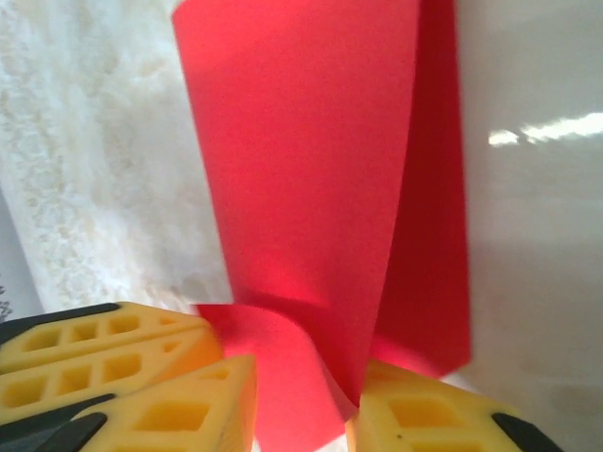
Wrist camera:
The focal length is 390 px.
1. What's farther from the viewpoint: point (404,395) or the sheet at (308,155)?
sheet at (308,155)
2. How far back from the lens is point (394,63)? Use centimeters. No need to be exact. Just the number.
8
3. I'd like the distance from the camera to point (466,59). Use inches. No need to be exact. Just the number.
3
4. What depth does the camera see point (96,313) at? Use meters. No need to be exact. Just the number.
0.13
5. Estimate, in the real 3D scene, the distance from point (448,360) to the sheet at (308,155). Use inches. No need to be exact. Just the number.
2
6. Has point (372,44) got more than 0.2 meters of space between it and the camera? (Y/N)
N
